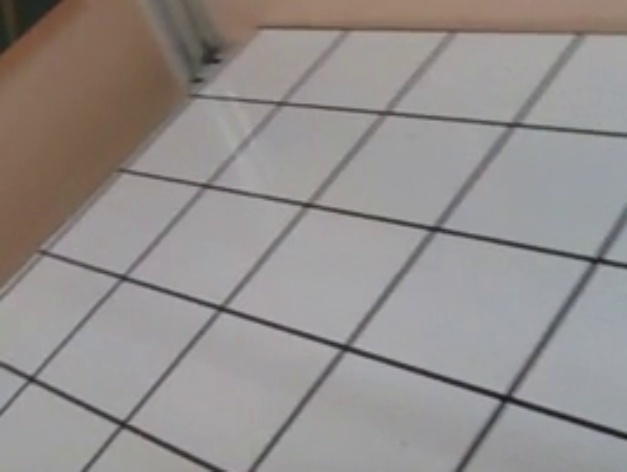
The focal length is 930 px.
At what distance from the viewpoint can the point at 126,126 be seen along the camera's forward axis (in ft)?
2.88

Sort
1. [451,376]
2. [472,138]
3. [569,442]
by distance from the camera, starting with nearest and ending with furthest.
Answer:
[569,442] → [451,376] → [472,138]

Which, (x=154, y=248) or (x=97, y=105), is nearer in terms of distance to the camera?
(x=154, y=248)

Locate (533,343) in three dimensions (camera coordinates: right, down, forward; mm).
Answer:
(111, 56, 498)

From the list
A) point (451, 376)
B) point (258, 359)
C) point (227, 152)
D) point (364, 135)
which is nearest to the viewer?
point (451, 376)

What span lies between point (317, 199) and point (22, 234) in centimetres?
29.8

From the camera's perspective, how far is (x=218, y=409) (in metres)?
0.53

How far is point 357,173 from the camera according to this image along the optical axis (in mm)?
659

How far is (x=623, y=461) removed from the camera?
0.43 m

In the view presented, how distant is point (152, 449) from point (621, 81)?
1.227ft

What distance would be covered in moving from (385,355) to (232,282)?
5.33 inches

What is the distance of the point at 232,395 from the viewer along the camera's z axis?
53.8cm

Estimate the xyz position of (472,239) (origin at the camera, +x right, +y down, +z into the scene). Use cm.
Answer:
(9.1, 0.3, 57.1)

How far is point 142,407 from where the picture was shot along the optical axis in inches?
21.84

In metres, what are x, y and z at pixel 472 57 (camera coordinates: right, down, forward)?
(0.112, -0.127, 0.715)

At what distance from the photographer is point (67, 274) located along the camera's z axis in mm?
689

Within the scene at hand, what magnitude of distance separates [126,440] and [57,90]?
1.276 ft

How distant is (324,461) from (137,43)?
0.52 meters

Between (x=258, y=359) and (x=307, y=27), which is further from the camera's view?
(x=307, y=27)

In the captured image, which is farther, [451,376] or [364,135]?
[364,135]

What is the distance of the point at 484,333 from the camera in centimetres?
51.3

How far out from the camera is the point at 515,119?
0.64 m

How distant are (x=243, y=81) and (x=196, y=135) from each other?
0.239 ft
